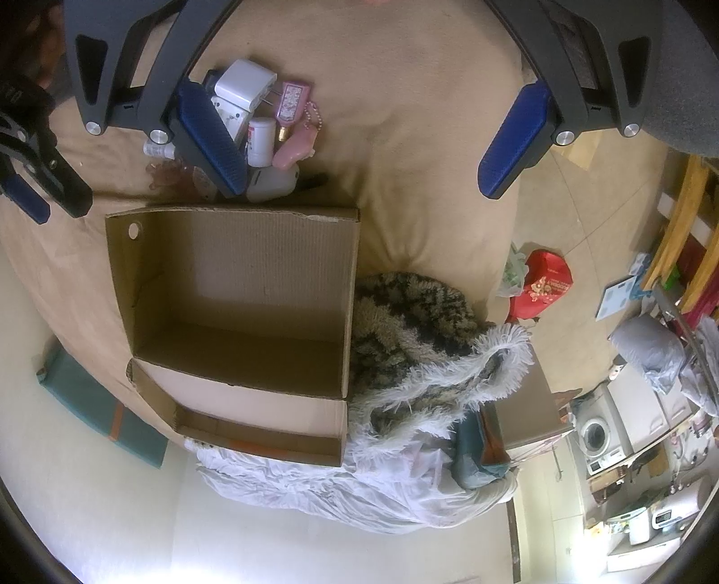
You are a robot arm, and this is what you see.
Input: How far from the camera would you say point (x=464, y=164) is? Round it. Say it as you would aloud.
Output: twenty-five centimetres
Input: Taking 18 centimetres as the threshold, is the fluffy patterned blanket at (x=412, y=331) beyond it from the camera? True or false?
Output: true
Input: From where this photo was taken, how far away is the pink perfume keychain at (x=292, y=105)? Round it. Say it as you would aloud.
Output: twenty-one centimetres
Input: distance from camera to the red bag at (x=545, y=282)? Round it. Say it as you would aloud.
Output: eighty-three centimetres
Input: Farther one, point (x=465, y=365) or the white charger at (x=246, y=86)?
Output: point (x=465, y=365)
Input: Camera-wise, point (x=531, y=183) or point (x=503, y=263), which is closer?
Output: point (x=503, y=263)
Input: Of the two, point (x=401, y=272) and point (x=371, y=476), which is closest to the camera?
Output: point (x=401, y=272)
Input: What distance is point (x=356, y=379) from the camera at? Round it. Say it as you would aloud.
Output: thirty-three centimetres
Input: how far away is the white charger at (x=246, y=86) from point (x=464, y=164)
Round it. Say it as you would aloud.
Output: twenty-two centimetres
